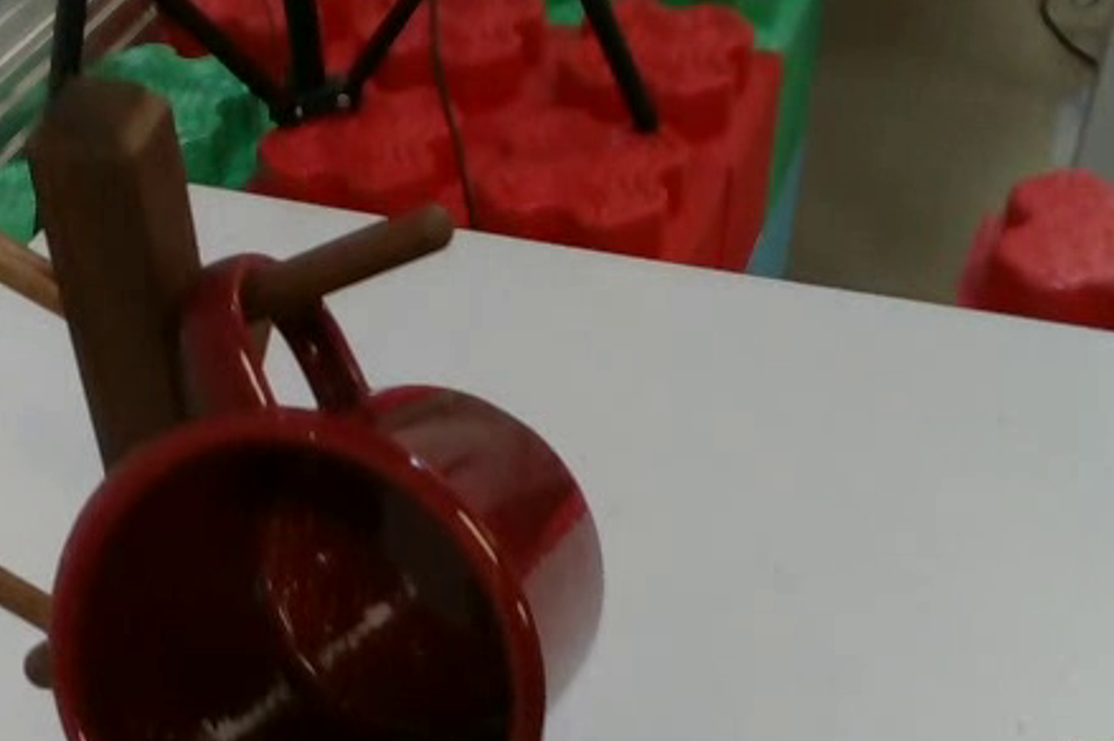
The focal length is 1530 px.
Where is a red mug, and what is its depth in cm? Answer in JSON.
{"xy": [353, 577], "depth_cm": 36.4}
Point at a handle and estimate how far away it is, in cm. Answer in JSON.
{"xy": [222, 379], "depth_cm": 29.2}
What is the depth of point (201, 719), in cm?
33.7
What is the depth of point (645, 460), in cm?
68.4
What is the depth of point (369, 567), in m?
0.36
